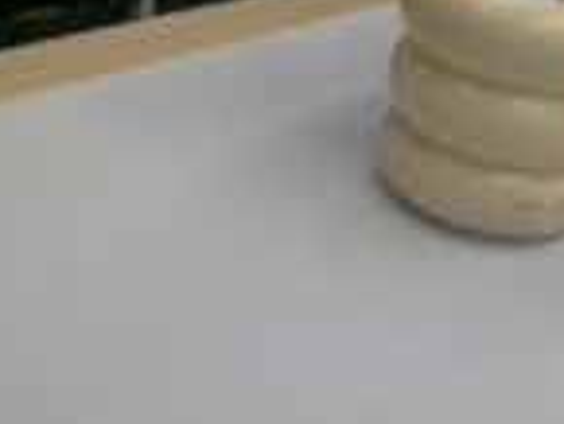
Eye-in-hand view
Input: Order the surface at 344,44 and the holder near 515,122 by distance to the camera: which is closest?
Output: holder near 515,122
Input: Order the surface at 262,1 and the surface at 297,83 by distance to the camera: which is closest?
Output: surface at 297,83
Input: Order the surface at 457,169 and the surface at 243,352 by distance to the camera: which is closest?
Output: surface at 243,352
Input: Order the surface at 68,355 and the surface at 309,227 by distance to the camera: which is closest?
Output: surface at 68,355
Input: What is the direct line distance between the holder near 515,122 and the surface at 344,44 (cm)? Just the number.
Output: 22.2
